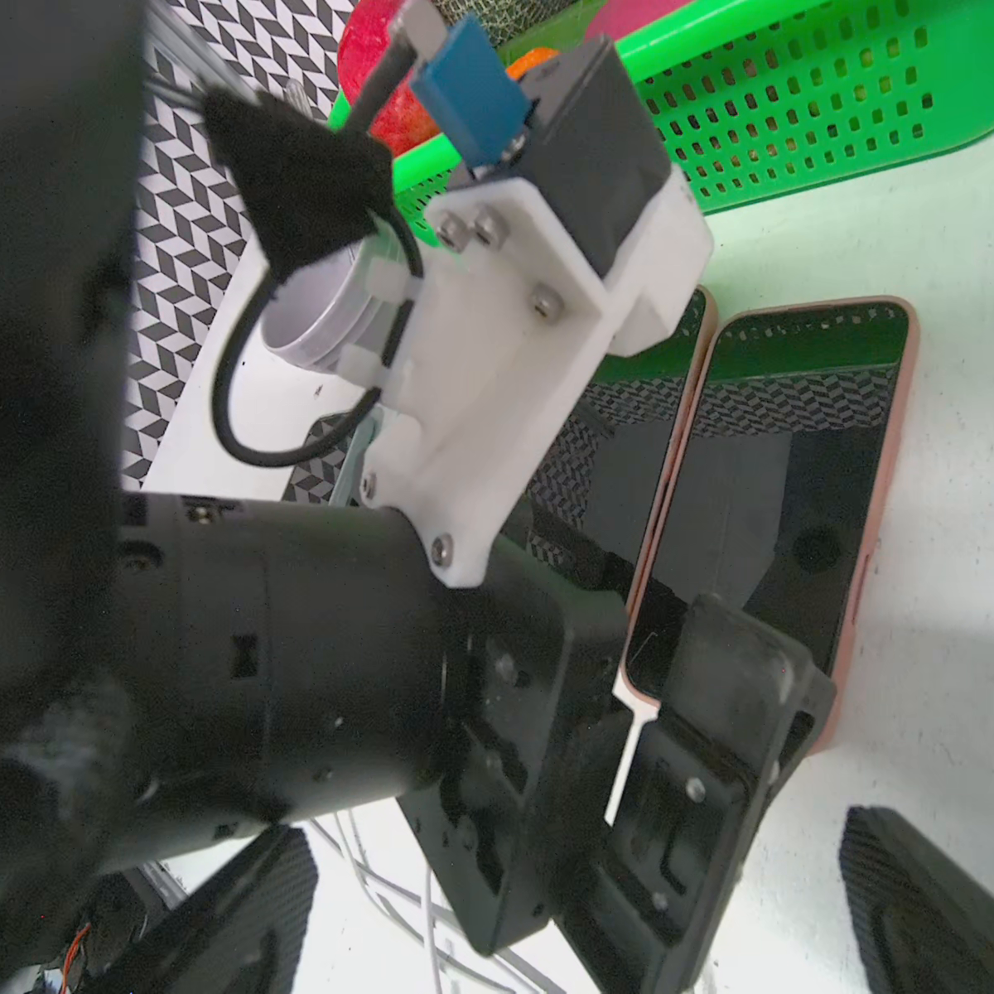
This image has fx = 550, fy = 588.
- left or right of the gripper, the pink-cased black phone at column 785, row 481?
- Right.
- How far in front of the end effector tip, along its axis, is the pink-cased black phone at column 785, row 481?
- Around 110 mm.
